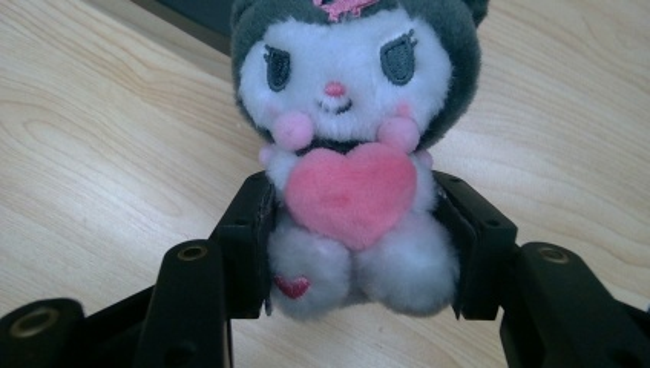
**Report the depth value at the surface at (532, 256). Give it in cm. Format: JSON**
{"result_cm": 6.7}

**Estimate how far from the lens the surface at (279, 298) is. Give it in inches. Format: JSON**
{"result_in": 3.2}

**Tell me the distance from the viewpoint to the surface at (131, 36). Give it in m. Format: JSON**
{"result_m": 0.197}

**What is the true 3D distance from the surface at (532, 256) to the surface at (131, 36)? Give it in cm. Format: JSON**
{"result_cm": 22.8}

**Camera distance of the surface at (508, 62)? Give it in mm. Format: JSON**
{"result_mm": 208}

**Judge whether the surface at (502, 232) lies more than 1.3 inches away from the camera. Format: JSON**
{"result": true}

